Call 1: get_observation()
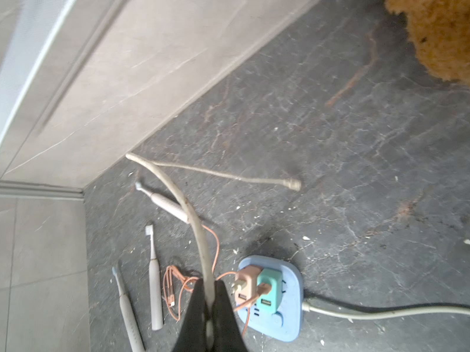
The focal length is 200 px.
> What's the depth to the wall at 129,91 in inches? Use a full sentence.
By my estimate, the wall at 129,91 is 15.7 inches from the camera.
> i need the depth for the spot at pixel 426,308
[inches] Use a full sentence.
The camera sees the spot at pixel 426,308 at a depth of 9.8 inches.
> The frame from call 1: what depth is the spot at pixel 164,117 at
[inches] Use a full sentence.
Along the camera's viewing axis, the spot at pixel 164,117 is 19.3 inches out.
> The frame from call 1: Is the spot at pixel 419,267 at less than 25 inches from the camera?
yes
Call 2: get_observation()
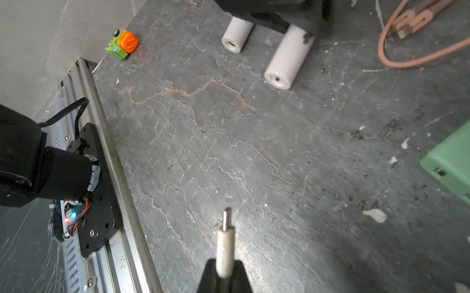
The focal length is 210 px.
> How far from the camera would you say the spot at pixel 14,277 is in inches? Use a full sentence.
The camera sees the spot at pixel 14,277 at a depth of 12.7 inches.
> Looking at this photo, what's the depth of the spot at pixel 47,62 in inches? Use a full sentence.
The estimated depth of the spot at pixel 47,62 from the camera is 17.6 inches.
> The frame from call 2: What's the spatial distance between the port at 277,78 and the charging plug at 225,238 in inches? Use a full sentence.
Measured point to point, the port at 277,78 and the charging plug at 225,238 are 6.1 inches apart.
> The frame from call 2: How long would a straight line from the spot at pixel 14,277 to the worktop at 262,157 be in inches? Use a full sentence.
The worktop at 262,157 lies at a distance from the spot at pixel 14,277 of about 17.7 inches.
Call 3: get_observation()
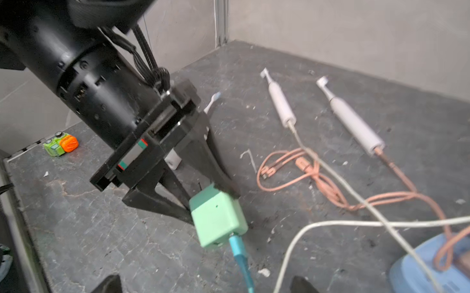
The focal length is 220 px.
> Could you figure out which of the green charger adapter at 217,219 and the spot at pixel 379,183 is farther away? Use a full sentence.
In this photo, of the green charger adapter at 217,219 and the spot at pixel 379,183, the more distant one is the spot at pixel 379,183.
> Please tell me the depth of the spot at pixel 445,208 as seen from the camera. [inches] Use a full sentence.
The distance from the camera to the spot at pixel 445,208 is 12.5 inches.
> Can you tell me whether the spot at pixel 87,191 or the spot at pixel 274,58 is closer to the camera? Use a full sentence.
From the camera's viewpoint, the closer of the spot at pixel 87,191 and the spot at pixel 274,58 is the spot at pixel 87,191.
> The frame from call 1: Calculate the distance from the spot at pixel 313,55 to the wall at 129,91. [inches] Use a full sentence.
The distance of the spot at pixel 313,55 from the wall at 129,91 is about 14.2 inches.
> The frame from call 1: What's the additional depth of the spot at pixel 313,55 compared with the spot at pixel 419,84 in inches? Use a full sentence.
Subtracting the depth of the spot at pixel 419,84 from that of the spot at pixel 313,55 gives 2.7 inches.
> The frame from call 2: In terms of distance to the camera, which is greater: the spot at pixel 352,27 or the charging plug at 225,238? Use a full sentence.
As for the spot at pixel 352,27 and the charging plug at 225,238, the farther away is the spot at pixel 352,27.
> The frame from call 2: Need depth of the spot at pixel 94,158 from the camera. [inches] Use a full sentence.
Looking through the camera, the spot at pixel 94,158 is about 11.6 inches away.
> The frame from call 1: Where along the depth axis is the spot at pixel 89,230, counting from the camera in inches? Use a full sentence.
The spot at pixel 89,230 lies at roughly 25.0 inches from the camera.
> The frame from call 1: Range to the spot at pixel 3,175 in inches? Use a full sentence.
The spot at pixel 3,175 appears at a camera distance of 20.0 inches.
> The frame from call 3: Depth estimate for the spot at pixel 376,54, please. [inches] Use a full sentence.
The camera is separated from the spot at pixel 376,54 by 22.0 inches.
